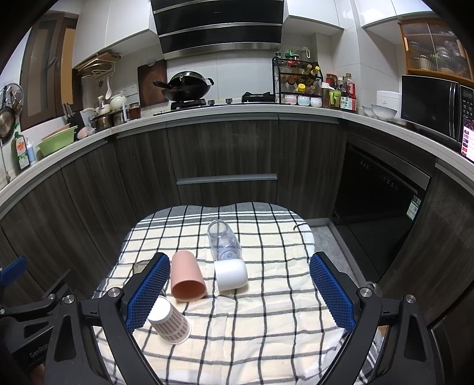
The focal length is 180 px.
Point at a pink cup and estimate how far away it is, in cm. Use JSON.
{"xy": [187, 280], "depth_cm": 31.9}
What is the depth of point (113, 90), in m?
1.103
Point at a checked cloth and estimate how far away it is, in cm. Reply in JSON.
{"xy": [267, 320], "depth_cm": 30.4}
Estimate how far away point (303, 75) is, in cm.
101.8
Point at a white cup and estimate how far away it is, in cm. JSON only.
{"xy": [231, 274], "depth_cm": 34.8}
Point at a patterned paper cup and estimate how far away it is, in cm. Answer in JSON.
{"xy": [169, 320], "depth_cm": 23.5}
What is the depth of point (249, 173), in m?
1.026
